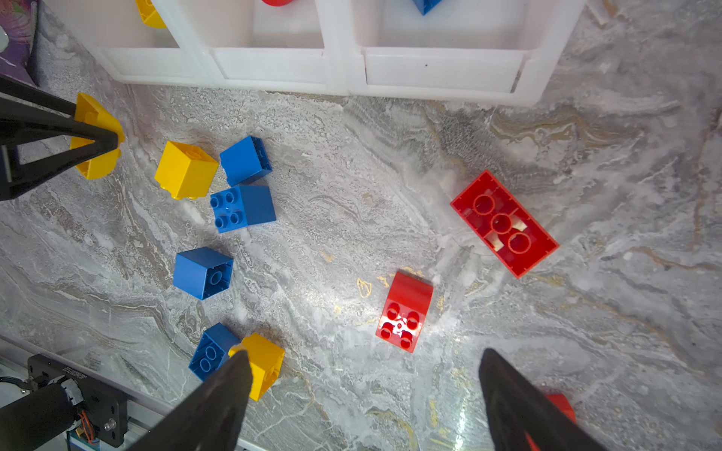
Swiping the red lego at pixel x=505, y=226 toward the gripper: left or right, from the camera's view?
left
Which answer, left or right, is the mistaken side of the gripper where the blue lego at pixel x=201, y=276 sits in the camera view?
right
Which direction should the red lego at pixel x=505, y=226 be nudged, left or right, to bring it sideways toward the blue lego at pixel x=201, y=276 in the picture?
left
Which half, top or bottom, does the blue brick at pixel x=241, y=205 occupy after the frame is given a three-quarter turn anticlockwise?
top
